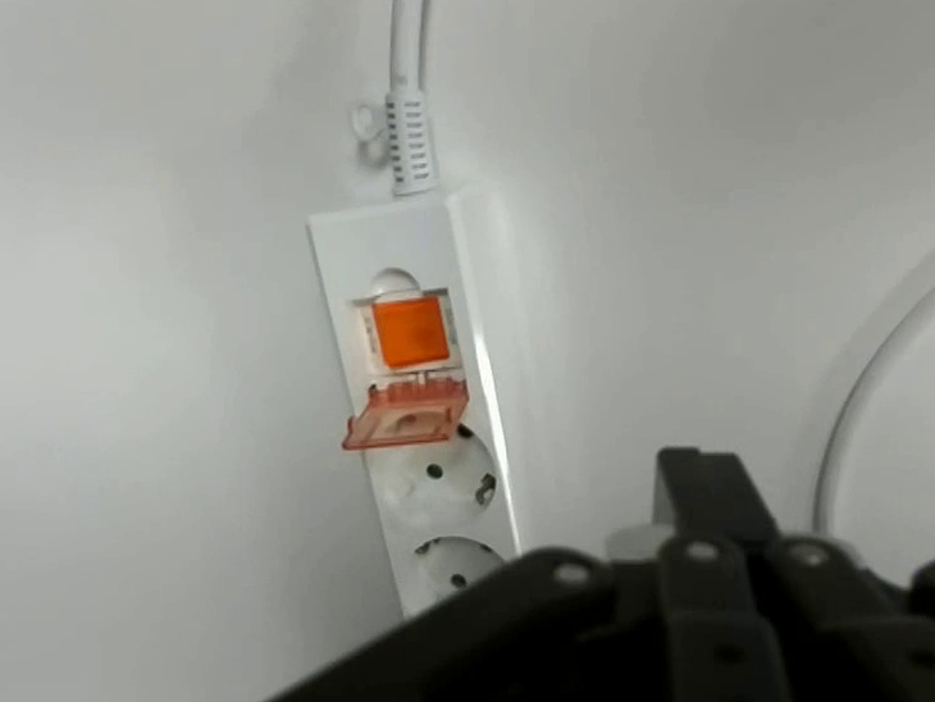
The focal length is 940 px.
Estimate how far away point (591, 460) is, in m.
0.325
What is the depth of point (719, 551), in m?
0.129
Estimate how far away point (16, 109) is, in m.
0.323
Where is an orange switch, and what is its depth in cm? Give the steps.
Location: (411, 333)
Endpoints: (378, 338), (445, 325)
Apparent size = sqrt((445 - 378)**2 + (338 - 325)**2) = 68 px
True size ~ 2.1 cm
Distance from the camera = focal length * true size / apparent size = 940 * 2.1 / 68 = 29.0 cm
